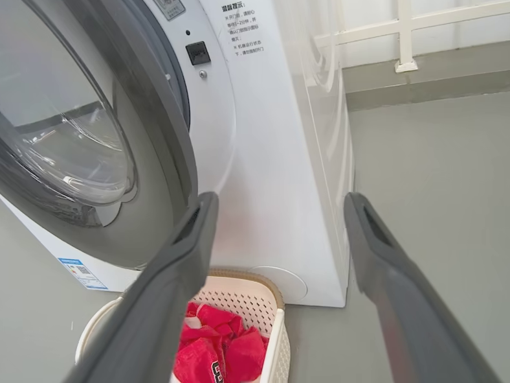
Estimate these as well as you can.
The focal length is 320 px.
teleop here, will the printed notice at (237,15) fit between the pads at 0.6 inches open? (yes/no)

no

